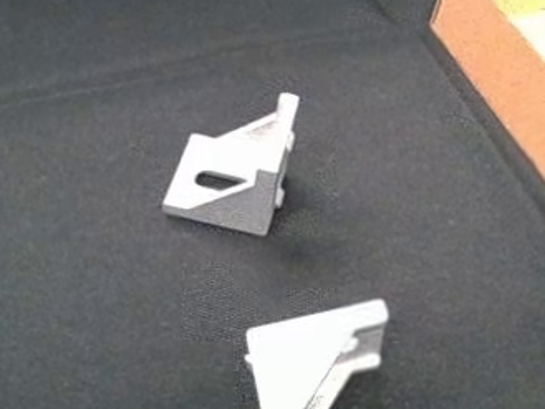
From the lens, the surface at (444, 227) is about 0.253 m away.
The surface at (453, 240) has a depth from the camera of 0.250 m.
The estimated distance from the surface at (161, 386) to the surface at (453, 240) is 0.121 m.
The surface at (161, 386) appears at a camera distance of 0.205 m.
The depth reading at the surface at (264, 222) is 0.233 m.
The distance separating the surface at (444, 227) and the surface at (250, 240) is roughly 0.075 m.
